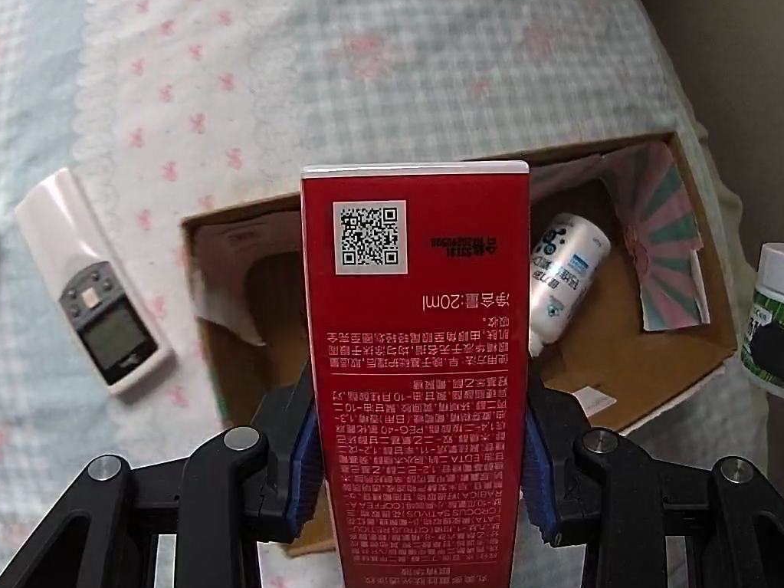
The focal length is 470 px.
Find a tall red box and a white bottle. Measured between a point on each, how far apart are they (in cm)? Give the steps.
Tall red box: pixel (414, 316), depth ≈ 8.4 cm
White bottle: pixel (565, 272), depth ≈ 30.4 cm
Gap in the image plane ≈ 9.7 cm
Depth gap = 30.4 − 8.4 = 22.0 cm
Total distance = √(gap in the image plane² + depth gap²) = √(9.7² + 22.0²) = 24.0 cm
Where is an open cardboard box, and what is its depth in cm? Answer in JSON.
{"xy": [690, 353], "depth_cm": 28.4}
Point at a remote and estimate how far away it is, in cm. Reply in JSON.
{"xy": [92, 285], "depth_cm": 26.0}
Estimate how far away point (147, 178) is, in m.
0.292
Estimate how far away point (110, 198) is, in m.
0.282
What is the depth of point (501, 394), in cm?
8.6
